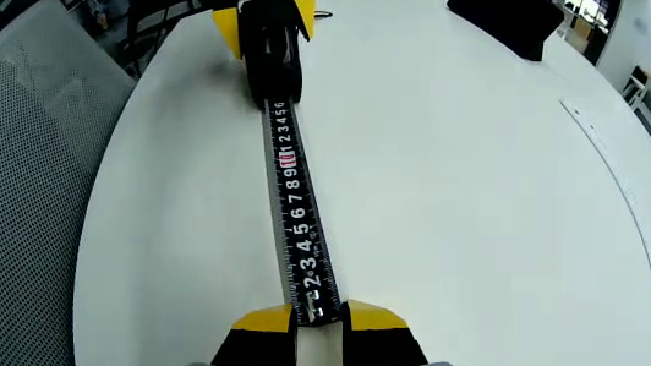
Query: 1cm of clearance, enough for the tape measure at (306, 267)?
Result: no
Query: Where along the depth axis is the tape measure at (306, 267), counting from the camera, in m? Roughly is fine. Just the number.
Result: 0.13
